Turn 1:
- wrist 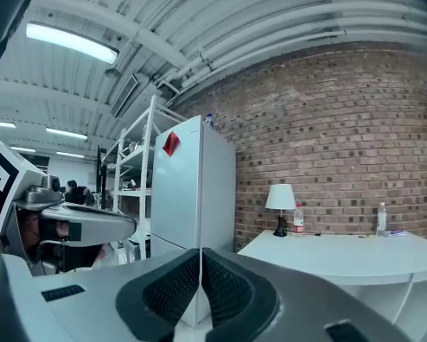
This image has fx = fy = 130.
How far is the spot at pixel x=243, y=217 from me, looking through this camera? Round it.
1.1 m.
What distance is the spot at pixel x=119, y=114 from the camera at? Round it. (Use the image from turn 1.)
2.2 m.
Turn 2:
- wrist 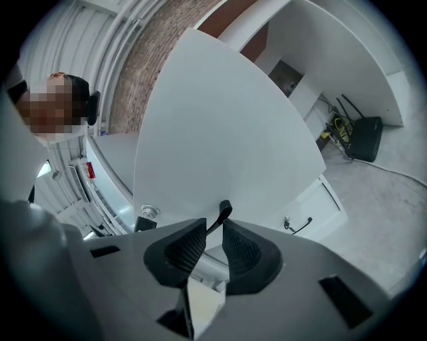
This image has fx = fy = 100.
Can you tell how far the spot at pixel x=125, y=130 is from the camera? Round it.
1.1 m.
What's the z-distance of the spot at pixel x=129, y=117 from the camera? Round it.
1.0 m.
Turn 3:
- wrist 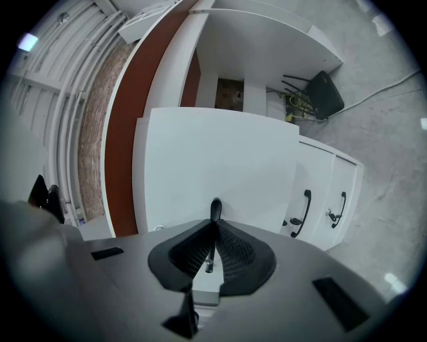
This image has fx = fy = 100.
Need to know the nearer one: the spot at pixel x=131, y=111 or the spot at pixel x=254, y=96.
The spot at pixel x=131, y=111.
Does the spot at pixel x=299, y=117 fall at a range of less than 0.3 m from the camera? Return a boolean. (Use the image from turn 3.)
False
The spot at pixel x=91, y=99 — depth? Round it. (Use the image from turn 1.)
1.9 m.
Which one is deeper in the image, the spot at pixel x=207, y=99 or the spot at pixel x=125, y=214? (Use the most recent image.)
The spot at pixel x=207, y=99.
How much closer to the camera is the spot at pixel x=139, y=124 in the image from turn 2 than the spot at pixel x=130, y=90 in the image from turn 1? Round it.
0.7 m.
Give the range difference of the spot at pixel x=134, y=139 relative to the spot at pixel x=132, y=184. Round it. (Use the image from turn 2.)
0.3 m.
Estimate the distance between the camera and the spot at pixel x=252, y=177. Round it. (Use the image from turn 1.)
1.2 m.
